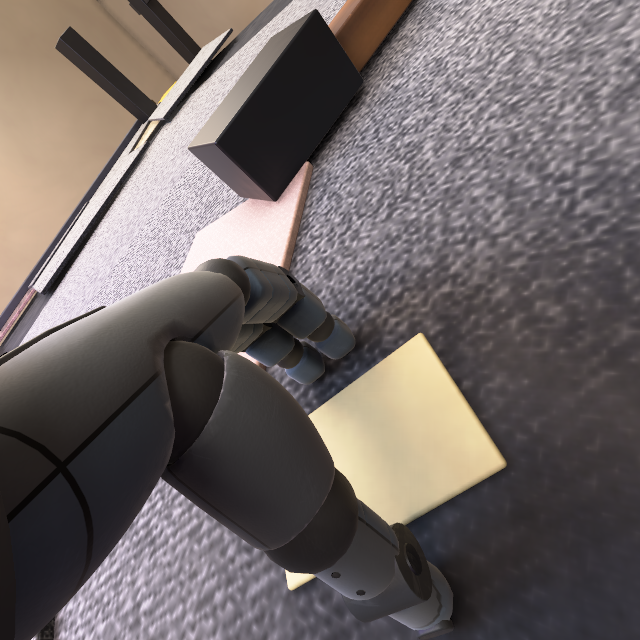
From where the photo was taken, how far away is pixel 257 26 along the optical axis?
0.89 metres

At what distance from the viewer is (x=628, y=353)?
11.2 cm

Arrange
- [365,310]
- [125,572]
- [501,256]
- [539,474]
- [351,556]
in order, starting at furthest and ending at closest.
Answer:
[125,572]
[365,310]
[501,256]
[539,474]
[351,556]

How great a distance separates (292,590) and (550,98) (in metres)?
0.23

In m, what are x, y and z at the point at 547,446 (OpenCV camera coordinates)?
(0.065, 0.036, 0.114)

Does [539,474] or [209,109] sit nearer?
[539,474]

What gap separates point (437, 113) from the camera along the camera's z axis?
0.23m

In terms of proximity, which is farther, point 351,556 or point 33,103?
point 33,103

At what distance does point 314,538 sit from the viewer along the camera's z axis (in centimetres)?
7.8

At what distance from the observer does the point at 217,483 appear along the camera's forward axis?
0.07 m

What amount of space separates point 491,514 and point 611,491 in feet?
0.10

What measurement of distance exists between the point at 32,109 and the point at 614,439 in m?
2.45

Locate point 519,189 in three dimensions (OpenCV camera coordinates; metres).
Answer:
(0.084, -0.055, 0.166)

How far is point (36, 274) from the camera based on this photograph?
1.10 m

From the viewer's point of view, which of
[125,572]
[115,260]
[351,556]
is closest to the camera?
[351,556]

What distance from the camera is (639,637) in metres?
0.09

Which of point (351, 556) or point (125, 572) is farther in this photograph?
point (125, 572)

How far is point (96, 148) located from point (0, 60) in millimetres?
473

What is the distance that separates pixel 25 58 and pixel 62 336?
250.8cm

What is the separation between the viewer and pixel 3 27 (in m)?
1.77

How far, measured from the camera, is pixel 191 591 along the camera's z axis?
0.574 feet

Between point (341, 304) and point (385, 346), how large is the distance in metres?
0.04

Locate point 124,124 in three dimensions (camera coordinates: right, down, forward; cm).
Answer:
(-104.9, -104.9, 212.4)
